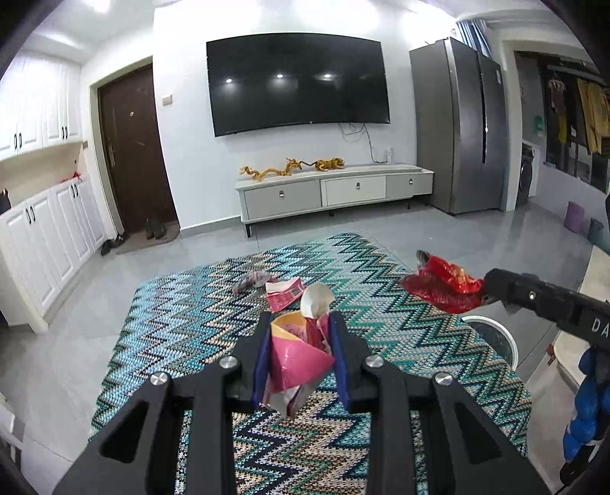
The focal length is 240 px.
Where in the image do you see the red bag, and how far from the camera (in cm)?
(442, 286), 12.9 cm

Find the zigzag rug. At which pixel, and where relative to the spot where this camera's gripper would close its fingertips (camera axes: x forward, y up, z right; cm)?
(381, 286), offset (28.6, -2.1, 14.9)

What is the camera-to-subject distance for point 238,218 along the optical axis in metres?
2.032

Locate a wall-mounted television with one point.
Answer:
(297, 82)

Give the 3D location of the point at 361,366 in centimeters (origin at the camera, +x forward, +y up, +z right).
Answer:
(7.7, -4.0, 2.2)

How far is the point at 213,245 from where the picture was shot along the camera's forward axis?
5.892 feet

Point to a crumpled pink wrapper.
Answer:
(299,360)

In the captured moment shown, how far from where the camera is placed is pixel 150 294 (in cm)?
45.9

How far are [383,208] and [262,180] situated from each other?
116.7cm

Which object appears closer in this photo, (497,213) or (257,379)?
(257,379)

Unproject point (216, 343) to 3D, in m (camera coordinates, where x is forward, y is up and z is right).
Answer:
(0.336, -0.138, -0.136)

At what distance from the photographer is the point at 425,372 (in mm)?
244

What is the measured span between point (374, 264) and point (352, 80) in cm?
192.0

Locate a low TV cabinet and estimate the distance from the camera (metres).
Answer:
(332, 190), 1.822 metres

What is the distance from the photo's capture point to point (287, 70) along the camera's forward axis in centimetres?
144.6

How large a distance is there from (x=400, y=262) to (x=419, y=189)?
110.7 centimetres

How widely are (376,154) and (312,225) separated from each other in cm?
97.9

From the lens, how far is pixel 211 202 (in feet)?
6.254

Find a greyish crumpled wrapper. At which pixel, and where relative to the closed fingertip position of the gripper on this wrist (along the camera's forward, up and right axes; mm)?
[248,281], offset (322, -16, -105)

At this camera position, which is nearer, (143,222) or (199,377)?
(199,377)

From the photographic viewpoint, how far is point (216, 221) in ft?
6.559

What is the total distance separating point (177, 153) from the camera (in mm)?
1626

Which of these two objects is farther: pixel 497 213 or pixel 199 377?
pixel 497 213
